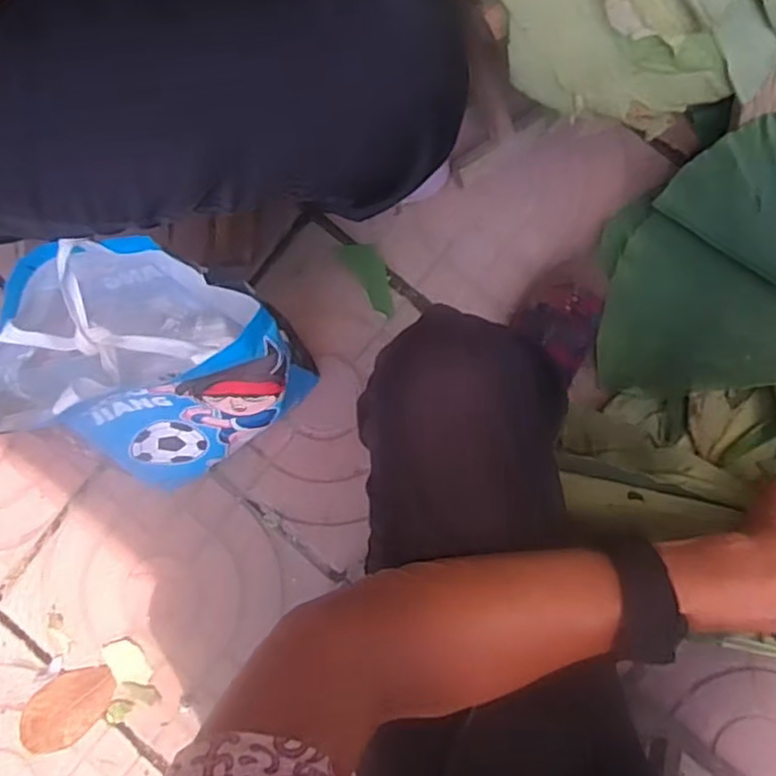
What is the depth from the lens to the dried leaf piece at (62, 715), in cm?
82.5
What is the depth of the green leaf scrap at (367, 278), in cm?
82.5
